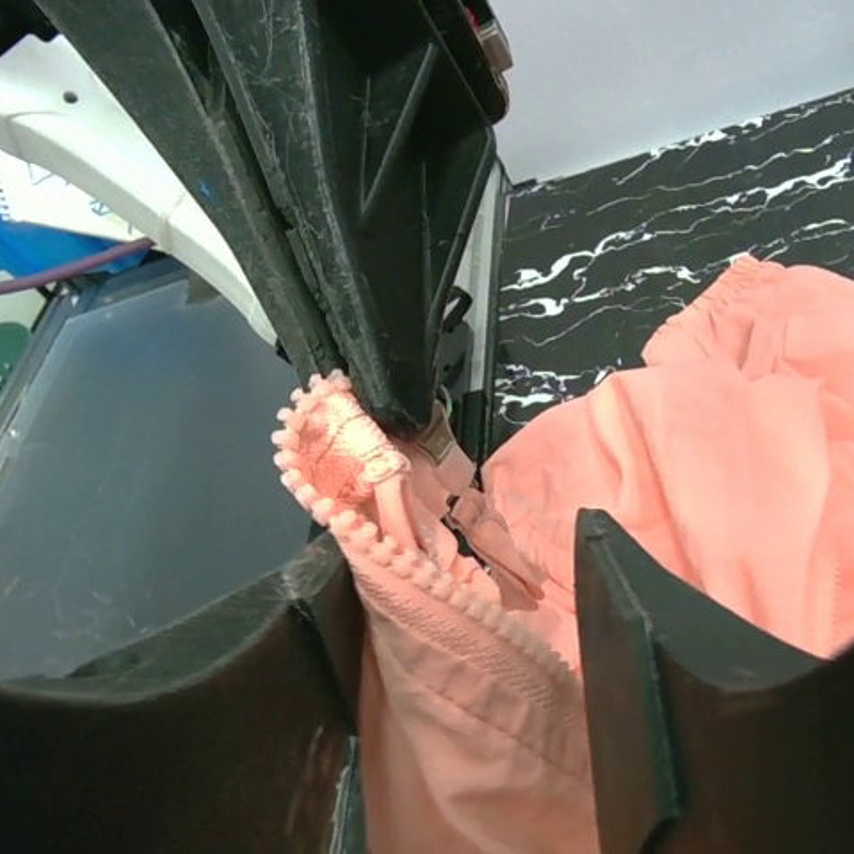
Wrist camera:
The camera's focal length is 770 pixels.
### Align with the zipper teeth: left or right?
Left

